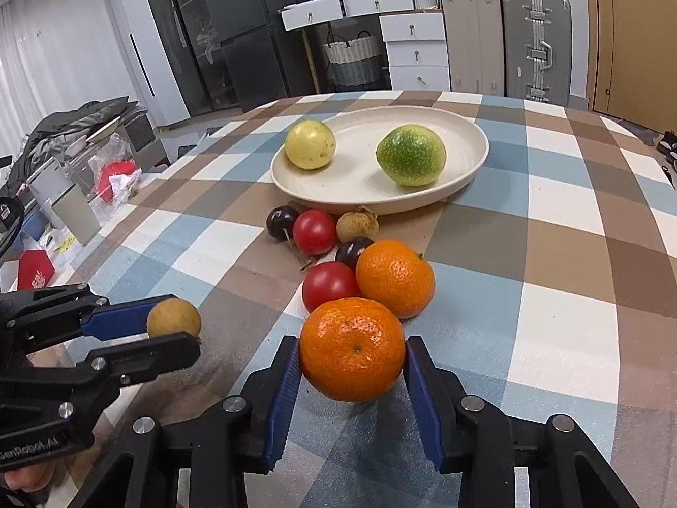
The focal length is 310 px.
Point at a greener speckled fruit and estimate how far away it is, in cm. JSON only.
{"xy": [411, 154], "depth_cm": 20.9}
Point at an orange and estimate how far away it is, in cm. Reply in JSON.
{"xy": [352, 342], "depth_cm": 10.6}
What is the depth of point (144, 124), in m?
1.365
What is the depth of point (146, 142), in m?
1.413
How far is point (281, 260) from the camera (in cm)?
21.6
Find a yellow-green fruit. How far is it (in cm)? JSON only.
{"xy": [310, 145], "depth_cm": 26.3}
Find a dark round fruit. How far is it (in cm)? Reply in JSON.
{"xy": [281, 218], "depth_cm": 21.8}
